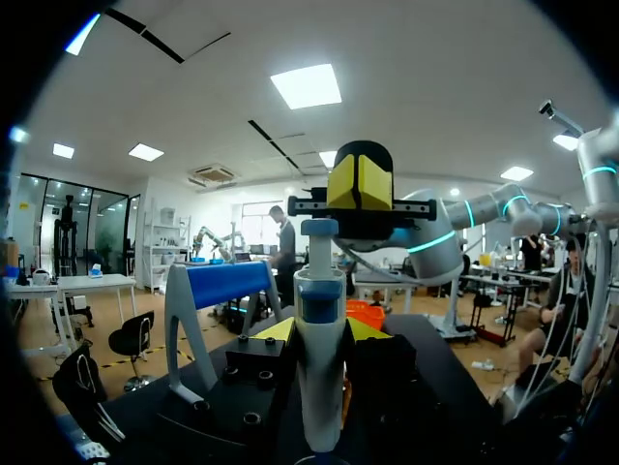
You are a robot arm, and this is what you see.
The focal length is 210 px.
Where along the depth axis is the point at <400, 184>, counting from the camera in feet? Round it. Format: JSON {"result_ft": 14}
how far is the point at <330, 108> from the point at <192, 367> in real life
In feet, please. Round it. Format: JSON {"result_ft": 8}
If you stretched a string from the point at <407, 153> straight to the point at <191, 113>, how long would it be in feet? Round it. Format: JSON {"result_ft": 11}
Please tell me whether the point at <330, 108> or the point at <407, 153> is farther from the camera. Format: JSON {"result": "point at <407, 153>"}
From the camera's point of view, which is nearer: the point at <262, 142> or the point at <191, 113>? Format: JSON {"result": "point at <191, 113>"}
